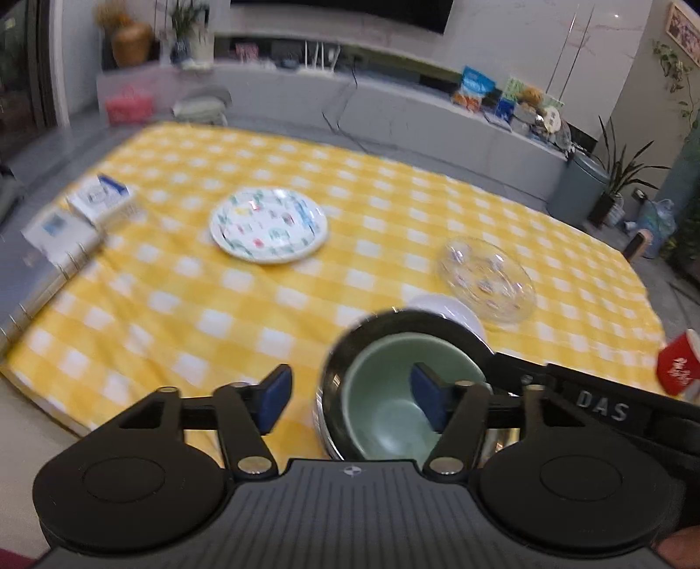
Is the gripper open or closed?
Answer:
The gripper is open.
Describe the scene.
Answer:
A black gripper is held over a table covered with a yellow and white checked cloth. On the table are a green bowl inside a metal bowl, a white patterned plate, a clear dish and a spiral-bound notebook. Behind the table is a long ledge with various items on it, and there are plants in the background.
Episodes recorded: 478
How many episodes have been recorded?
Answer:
478 episodes have been recorded.
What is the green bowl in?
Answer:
The green bowl is in a larger metal bowl.
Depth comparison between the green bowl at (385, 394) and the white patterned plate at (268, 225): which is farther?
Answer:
white patterned plate
